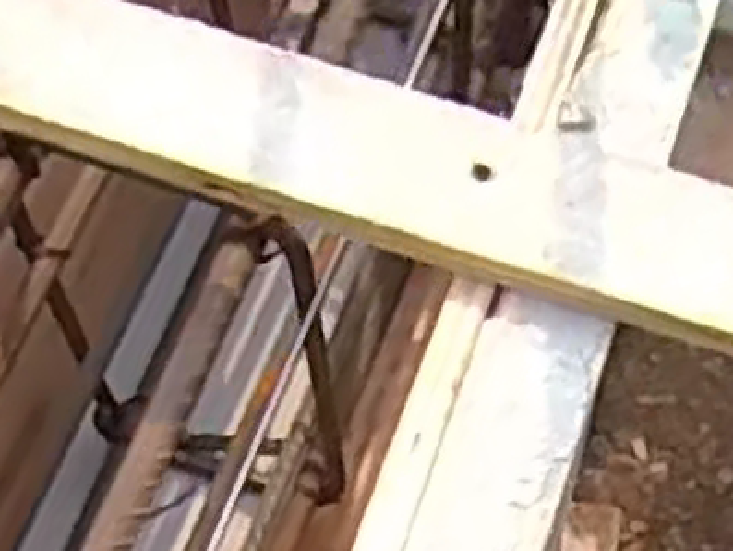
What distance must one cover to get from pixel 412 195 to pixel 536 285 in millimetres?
39

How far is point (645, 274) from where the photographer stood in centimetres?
35.9

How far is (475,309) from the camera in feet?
1.209

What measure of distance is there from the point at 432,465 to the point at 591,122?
0.106 m

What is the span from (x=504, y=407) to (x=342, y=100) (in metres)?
0.091

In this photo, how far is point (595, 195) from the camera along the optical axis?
371 millimetres

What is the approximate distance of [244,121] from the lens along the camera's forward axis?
15.00 inches

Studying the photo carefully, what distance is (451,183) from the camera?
1.226ft

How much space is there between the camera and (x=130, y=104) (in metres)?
0.385

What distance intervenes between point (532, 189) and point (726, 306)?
0.056 metres

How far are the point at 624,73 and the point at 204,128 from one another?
4.53 inches

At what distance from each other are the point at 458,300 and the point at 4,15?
0.470 ft

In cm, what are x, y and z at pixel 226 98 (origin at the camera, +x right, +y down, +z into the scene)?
(-3.6, -4.5, 38.4)

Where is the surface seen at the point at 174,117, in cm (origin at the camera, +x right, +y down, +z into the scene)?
(-4.9, -4.0, 38.3)

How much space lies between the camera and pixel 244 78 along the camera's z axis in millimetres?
386

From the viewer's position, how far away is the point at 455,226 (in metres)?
0.368

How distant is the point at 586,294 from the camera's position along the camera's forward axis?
0.360 metres

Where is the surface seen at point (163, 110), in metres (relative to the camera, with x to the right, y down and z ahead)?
(-0.052, -0.042, 0.384)
